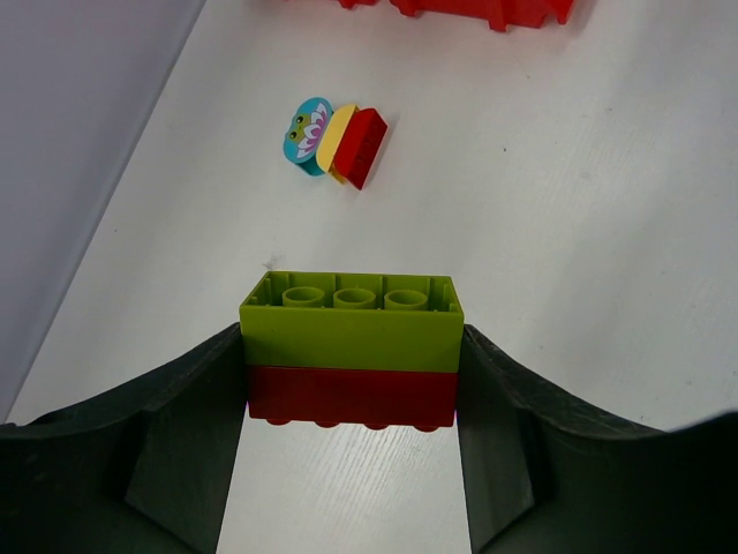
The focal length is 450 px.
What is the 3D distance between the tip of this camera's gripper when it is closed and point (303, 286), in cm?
2.2

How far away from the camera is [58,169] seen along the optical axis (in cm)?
51.0

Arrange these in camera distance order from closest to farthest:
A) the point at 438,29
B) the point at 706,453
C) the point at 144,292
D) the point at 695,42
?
1. the point at 706,453
2. the point at 695,42
3. the point at 438,29
4. the point at 144,292

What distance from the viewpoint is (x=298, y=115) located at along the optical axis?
405mm

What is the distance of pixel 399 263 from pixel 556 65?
7.82 inches

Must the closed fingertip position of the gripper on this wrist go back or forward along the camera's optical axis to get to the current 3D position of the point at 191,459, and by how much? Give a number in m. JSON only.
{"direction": "back", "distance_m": 0.052}

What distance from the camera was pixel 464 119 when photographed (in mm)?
374

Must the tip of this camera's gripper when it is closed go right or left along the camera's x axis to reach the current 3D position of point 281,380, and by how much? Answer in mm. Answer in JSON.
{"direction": "left", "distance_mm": 19}

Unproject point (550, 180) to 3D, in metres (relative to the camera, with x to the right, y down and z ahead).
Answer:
(0.140, -0.078, 0.337)

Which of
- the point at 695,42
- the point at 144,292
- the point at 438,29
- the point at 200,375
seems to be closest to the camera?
the point at 200,375

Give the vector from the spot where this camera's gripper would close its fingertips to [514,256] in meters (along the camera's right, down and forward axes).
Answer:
(0.118, -0.038, 0.188)

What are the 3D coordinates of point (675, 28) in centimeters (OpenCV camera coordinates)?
(22.4, -18.4, 32.1)

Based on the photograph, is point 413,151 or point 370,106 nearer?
point 413,151

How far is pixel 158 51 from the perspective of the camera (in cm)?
54.7

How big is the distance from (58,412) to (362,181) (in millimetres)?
344

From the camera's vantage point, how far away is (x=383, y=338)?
127 mm

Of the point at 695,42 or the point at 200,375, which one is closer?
the point at 200,375

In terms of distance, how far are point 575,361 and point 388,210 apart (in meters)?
0.19

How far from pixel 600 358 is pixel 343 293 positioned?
23.6 centimetres

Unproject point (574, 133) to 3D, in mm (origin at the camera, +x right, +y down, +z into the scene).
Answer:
(158, -113, 335)

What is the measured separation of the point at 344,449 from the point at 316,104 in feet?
0.97

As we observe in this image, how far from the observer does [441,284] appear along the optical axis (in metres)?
0.15

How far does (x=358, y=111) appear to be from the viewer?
1.254 feet

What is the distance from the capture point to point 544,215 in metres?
0.33

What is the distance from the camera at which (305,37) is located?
1.516 ft
